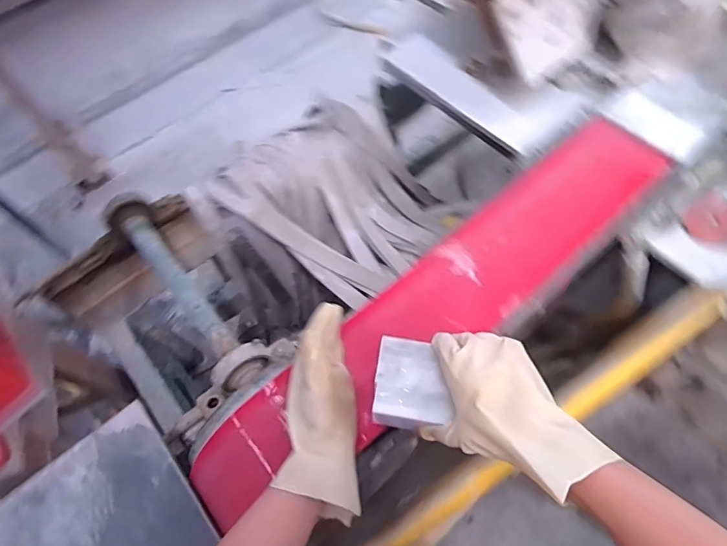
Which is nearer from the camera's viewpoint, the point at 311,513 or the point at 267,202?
the point at 311,513

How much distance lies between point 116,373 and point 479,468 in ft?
2.746

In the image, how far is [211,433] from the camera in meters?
0.584

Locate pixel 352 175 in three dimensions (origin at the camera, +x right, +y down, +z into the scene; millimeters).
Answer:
(-27, -229, 1091)

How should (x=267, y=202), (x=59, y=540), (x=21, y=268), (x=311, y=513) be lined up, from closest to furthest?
1. (x=311, y=513)
2. (x=59, y=540)
3. (x=267, y=202)
4. (x=21, y=268)

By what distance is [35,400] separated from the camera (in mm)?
707

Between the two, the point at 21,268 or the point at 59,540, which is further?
the point at 21,268

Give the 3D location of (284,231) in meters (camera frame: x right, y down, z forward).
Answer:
(-0.172, -0.090, 1.014)

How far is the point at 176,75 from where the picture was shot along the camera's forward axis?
2.110 meters

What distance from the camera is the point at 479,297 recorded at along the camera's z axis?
2.065 ft

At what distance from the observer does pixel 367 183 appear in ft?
3.603

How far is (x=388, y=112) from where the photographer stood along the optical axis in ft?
3.901

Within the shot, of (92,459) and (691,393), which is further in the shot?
(691,393)

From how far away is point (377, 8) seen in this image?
2261 mm

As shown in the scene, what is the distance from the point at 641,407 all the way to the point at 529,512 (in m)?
0.447

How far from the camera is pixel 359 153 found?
1.105 metres

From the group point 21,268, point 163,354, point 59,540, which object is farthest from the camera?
point 21,268

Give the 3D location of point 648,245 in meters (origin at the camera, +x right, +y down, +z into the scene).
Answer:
(0.433, -0.042, 0.703)

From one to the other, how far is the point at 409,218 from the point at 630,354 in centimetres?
59.5

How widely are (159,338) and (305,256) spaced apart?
49.4cm

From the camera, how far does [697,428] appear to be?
2.579 feet

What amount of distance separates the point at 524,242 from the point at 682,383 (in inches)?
15.69

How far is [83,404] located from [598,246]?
124.6cm
